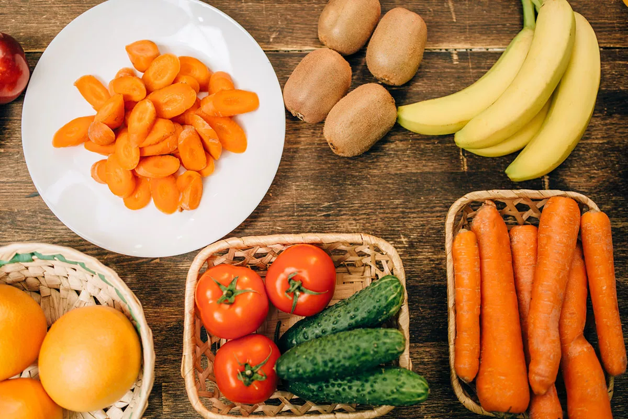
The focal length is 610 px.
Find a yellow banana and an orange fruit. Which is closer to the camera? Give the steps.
Yellow banana: at (564, 110), depth ≈ 59.1 cm
Orange fruit: at (89, 358), depth ≈ 48.3 cm
Depths: 48.3 < 59.1
Closer: orange fruit
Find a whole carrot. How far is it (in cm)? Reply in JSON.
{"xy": [498, 320], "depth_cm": 56.9}
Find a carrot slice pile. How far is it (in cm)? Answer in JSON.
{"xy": [157, 128], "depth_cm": 56.6}
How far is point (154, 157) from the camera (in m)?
0.579
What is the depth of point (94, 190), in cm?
59.5
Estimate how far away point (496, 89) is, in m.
0.606
